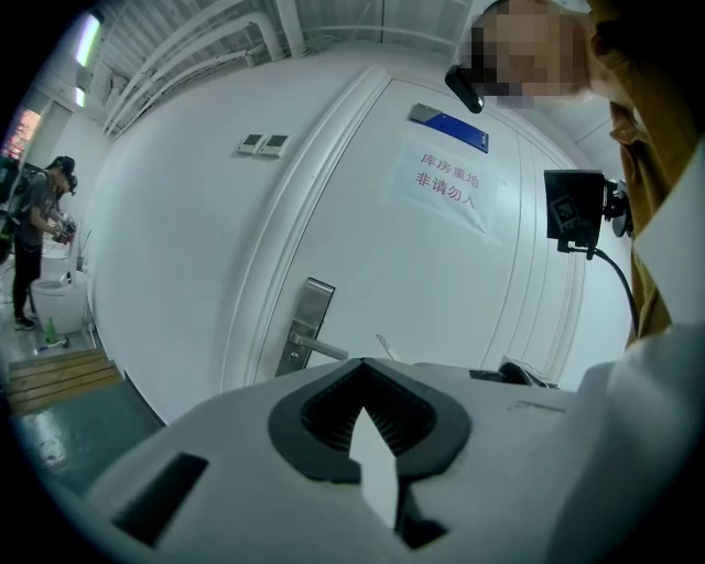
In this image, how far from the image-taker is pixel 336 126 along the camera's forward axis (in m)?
0.327

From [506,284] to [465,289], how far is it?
11.0 centimetres

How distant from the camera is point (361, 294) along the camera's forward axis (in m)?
0.305

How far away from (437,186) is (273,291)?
1.331 feet

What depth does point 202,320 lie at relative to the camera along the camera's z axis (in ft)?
1.075

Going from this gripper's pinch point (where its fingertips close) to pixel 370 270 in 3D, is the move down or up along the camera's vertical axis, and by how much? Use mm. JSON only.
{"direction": "up", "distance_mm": 72}

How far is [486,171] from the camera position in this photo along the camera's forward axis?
11.60 inches

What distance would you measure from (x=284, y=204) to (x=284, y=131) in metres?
0.243

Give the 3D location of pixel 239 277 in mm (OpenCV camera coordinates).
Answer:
(-250, -8, 322)

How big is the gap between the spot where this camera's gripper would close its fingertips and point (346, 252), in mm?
229

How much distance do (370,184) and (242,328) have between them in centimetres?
41.1

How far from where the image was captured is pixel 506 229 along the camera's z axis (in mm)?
296

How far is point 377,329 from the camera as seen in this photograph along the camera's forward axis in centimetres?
30.1

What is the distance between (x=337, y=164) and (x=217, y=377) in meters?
0.592

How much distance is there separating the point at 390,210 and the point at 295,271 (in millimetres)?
221

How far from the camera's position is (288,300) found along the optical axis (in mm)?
314

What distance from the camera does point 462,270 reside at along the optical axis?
11.53 inches

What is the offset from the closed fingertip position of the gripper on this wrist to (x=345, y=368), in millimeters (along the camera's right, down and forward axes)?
(-13, 0, -16)

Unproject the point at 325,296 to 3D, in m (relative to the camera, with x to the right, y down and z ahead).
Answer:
(-0.053, 0.031, 0.308)

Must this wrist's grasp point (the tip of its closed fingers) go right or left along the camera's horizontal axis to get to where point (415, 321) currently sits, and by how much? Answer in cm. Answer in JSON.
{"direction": "right", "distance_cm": 10.8}

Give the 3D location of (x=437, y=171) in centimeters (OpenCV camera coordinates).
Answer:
(18.4, -24.0, 30.4)

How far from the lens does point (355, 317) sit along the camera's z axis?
30.5 centimetres
